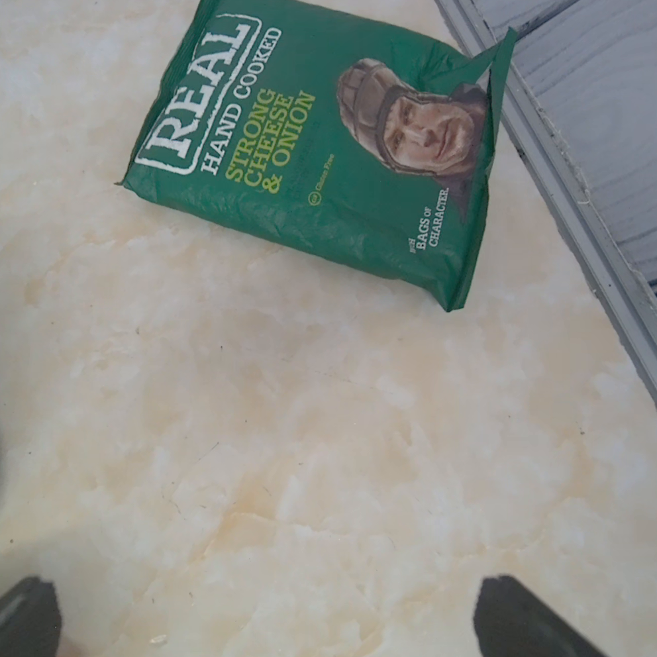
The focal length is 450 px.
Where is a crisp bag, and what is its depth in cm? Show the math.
Position in the image: (324, 145)
Endpoints: (172, 58), (490, 174)
Apparent size = sqrt((490 - 172)**2 + (174 - 58)**2) = 338 px
Actual size ~ 24.3 cm
Distance from the camera = focal length * actual size / apparent size = 450 * 24.3 / 338 = 32.4 cm
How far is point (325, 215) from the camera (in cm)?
28.2
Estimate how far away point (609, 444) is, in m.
0.260
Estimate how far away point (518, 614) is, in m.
0.078
